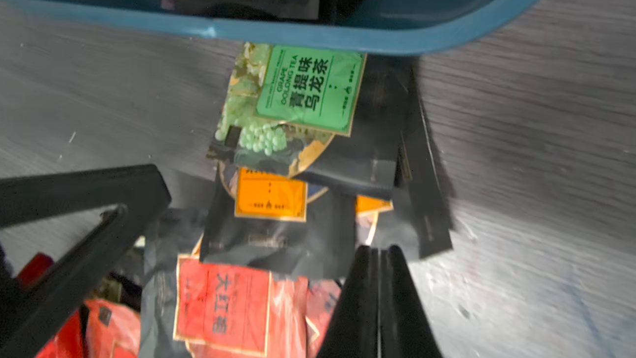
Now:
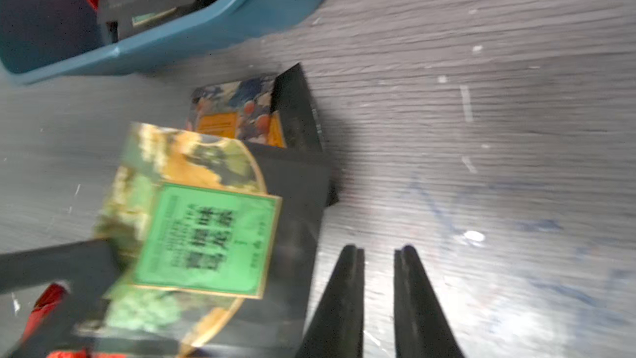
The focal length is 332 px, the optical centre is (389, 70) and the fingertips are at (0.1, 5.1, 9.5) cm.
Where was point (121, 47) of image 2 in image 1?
[218, 30]
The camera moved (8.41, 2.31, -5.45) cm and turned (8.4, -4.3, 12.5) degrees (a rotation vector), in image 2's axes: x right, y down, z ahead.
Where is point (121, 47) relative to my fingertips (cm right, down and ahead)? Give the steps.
In image 1: (218, 30)
Lens distortion: small
With the camera's turn undone = (218, 30) rotated by (-8.4, 4.3, -12.5) degrees = (249, 113)
Parallax in x = 249 - 121 = 128 px
Pixels from centre = 249 - 389 = -140 px
Depth = (focal length · move right - pixels from centre · move ahead) / parallax = (332 · 8.41 - (-140) · (-5.45)) / 128 = (2792.12 - 763) / 128 = 2029.12 / 128 = 15.9 cm
Right of the camera = (x - centre x) · depth / focal length = (121 - 389) · 15.9 / 332 = -12.8 cm
Down from the camera = (y - centre y) · depth / focal length = (47 - 70) · 15.9 / 332 = -1.1 cm
From the fingertips = (right, down, depth) - fingertips = (-12.8, -1.1, 15.9) - (0.1, 5.1, 9.5) = (-12.9, -6.2, 6.4) cm
If I closed now, would that point be between the fingertips? no
